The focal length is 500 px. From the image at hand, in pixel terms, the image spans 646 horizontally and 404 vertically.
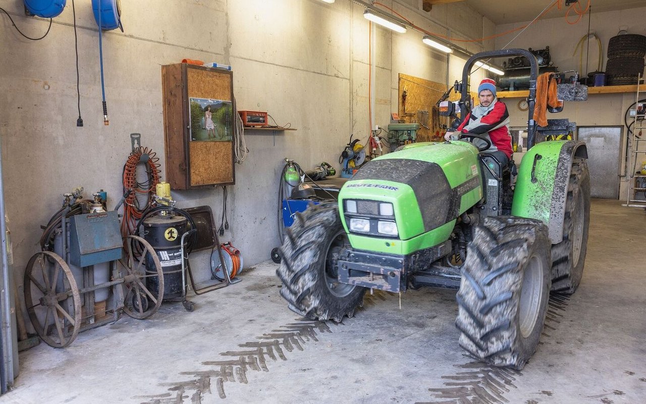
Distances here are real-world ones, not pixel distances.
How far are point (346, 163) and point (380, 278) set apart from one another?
4012mm

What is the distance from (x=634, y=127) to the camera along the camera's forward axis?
10211mm

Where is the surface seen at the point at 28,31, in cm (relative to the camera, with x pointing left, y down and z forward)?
(200, -116, 341)

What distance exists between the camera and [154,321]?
3781 mm

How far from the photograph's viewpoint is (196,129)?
14.3ft

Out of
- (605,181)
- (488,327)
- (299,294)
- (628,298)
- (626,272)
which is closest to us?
(488,327)

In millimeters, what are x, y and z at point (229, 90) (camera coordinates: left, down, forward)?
(864, -1032, 4645)

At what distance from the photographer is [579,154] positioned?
14.8ft

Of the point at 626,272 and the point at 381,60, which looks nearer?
the point at 626,272

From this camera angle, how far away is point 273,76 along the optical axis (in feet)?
18.3

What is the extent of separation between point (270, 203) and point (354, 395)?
10.9ft

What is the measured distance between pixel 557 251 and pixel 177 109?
3.29 metres

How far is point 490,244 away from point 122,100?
3.02m

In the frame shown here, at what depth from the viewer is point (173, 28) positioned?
4.40 metres

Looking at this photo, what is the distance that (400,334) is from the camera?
3.47 metres

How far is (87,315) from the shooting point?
3611mm

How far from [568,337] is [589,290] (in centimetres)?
128

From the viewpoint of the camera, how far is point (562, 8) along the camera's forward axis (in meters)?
11.4

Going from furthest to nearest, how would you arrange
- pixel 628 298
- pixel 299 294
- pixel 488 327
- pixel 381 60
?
pixel 381 60
pixel 628 298
pixel 299 294
pixel 488 327

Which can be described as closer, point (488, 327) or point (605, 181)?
point (488, 327)

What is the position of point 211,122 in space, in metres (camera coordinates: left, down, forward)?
(1.00, -0.71, 4.48)

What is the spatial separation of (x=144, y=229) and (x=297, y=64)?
2.88m

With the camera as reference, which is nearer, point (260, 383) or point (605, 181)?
point (260, 383)
